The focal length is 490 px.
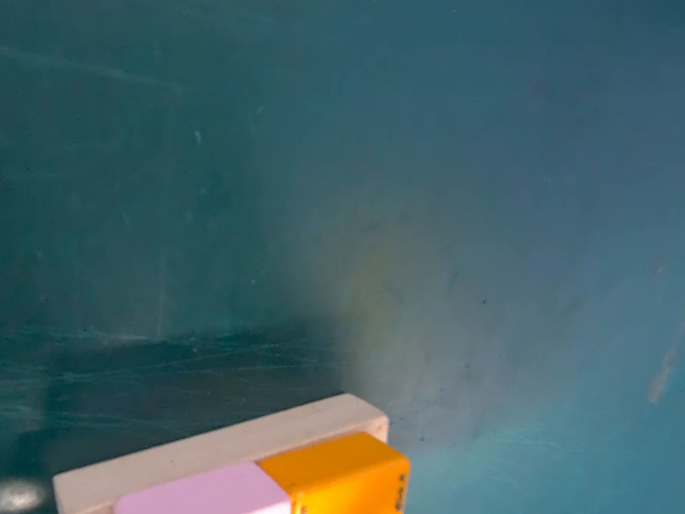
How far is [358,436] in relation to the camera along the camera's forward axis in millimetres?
110

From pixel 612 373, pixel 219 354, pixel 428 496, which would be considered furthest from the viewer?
pixel 612 373

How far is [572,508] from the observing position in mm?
221

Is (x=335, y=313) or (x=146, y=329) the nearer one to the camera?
(x=146, y=329)

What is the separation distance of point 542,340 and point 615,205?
1.69 inches

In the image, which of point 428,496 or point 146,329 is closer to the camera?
point 146,329

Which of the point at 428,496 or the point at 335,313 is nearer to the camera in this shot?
the point at 335,313

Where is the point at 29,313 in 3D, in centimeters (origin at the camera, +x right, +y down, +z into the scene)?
(-5.5, 0.8, 7.6)

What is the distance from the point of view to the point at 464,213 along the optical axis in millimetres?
144

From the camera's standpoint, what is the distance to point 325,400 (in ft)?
0.40

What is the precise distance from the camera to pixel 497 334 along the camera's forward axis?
16.4 cm

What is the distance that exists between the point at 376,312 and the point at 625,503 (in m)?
0.19

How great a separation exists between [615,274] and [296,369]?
12.5 cm

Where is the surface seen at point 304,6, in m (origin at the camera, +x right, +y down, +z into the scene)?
(-0.009, -0.043, 0.104)

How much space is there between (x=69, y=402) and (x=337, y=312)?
6.6 cm

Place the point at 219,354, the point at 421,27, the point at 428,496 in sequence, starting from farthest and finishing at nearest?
the point at 428,496 → the point at 421,27 → the point at 219,354

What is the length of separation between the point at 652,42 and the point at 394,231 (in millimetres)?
95

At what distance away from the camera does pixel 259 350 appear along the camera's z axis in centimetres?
11.0

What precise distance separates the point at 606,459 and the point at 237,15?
21.5cm

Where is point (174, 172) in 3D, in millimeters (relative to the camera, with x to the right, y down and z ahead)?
(-31, -15, 91)

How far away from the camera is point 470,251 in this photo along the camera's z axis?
0.487 ft

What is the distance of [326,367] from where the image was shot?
0.408 ft

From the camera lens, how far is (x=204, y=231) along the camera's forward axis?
9.7 centimetres
